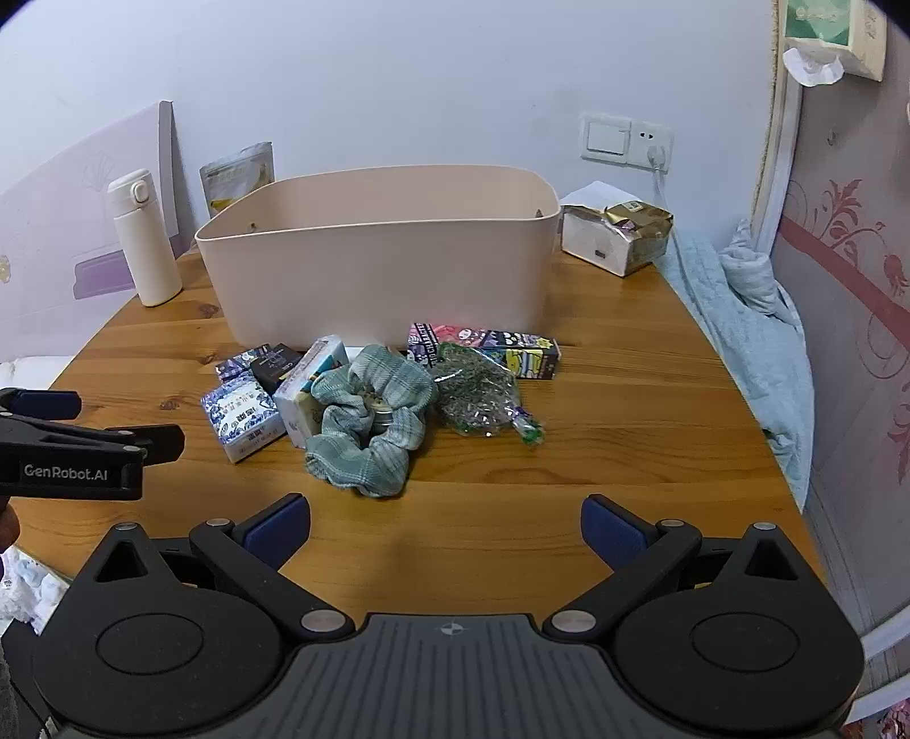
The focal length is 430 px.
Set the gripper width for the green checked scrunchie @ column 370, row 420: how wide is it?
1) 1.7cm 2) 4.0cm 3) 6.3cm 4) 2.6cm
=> 3) 6.3cm
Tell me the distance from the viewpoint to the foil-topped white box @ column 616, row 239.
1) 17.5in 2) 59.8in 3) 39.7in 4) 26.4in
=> 1) 17.5in
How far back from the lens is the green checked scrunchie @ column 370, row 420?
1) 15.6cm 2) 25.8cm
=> 2) 25.8cm
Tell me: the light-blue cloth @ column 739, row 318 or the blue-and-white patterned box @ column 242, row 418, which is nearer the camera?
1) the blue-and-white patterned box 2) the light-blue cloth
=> 1) the blue-and-white patterned box
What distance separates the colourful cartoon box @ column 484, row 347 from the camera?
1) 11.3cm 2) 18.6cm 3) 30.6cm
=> 3) 30.6cm
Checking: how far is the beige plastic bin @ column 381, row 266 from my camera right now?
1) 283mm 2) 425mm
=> 1) 283mm
